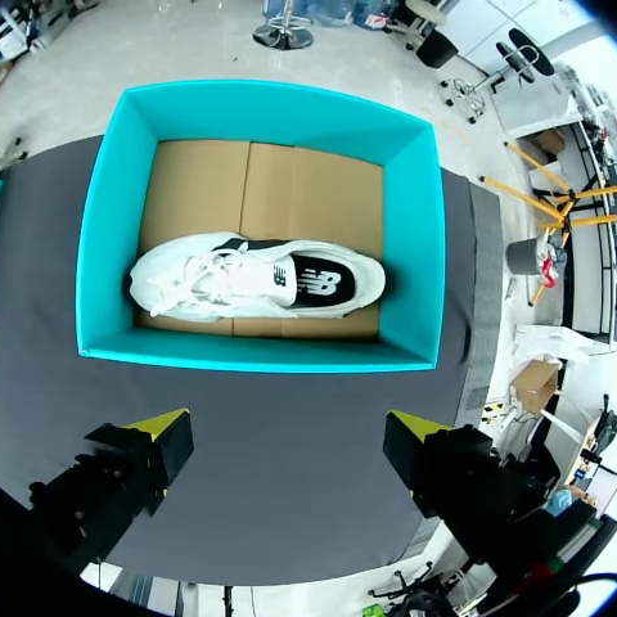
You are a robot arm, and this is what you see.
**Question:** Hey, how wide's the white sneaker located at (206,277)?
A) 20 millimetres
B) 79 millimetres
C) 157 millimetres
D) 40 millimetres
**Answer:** B)

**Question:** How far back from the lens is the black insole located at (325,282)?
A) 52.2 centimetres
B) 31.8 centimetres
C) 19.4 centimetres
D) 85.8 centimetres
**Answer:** B)

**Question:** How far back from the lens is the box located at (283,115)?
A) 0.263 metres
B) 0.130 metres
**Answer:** A)

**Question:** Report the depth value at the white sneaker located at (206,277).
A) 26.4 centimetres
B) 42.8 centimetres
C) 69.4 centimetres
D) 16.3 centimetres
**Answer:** A)

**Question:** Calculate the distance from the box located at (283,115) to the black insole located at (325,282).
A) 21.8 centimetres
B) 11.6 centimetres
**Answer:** A)

